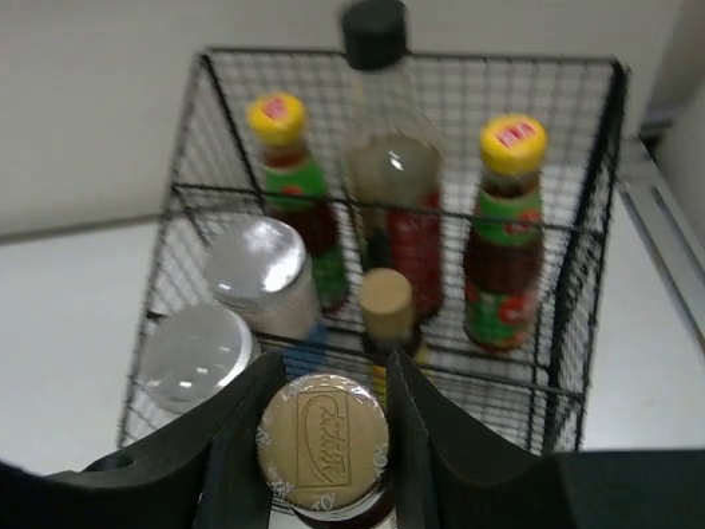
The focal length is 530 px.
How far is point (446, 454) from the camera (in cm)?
7.6
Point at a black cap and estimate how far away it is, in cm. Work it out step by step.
Position in the image: (371, 20)
Edges: (343, 34), (406, 31)
Size in pixels = √((406 - 343)² + (34 - 31)²) = 63 px
True size ≈ 2.8 cm
Distance = focal length · true size / size in pixels = 530 · 2.8 / 63 = 23.6 cm
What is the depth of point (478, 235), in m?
0.310
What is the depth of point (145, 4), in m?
0.433
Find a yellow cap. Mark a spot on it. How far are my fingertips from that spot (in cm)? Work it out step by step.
Where the fingertips would meet: at (335, 361), depth ≈ 14.9 cm
Yellow cap: at (514, 141), depth ≈ 26.2 cm
Forward = object depth - fingertip depth = 26.2 - 14.9 = 11.3 cm
Right of the fingertips ≈ 8.5 cm
Down from the fingertips ≈ -9.5 cm
Total distance = √(forward² + right² + down²) = √(11.3² + 8.5² + (-9.5)²) = 17.0 cm
